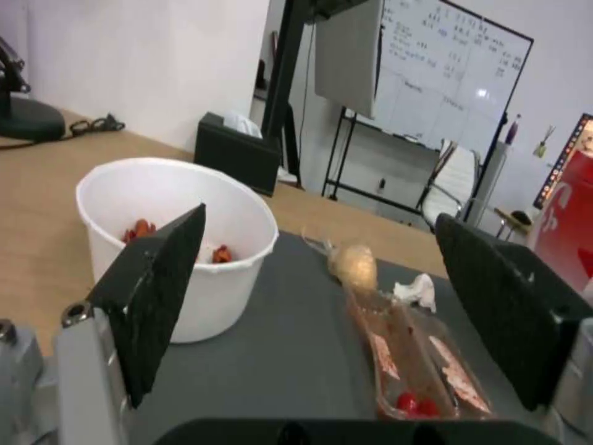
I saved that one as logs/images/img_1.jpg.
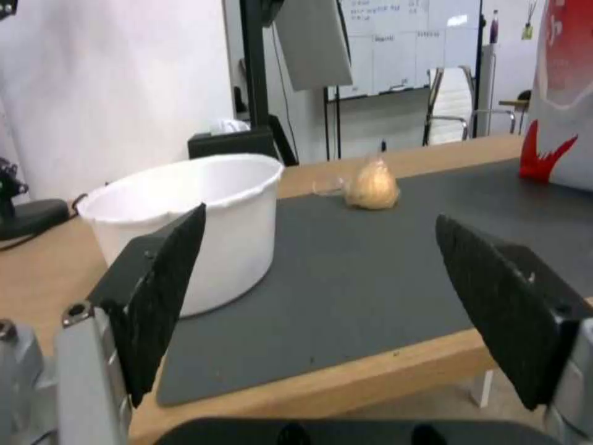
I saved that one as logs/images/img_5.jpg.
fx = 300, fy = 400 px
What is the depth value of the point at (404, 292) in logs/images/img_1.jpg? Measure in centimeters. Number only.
55.2
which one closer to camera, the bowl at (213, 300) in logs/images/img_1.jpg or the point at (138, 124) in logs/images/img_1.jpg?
bowl at (213, 300) in logs/images/img_1.jpg
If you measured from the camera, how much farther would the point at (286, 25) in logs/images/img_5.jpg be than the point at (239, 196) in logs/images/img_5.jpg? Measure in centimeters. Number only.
156.9
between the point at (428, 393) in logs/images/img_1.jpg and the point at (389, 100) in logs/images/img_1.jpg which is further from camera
point at (389, 100) in logs/images/img_1.jpg
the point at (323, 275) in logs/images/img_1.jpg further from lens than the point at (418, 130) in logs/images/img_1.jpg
no
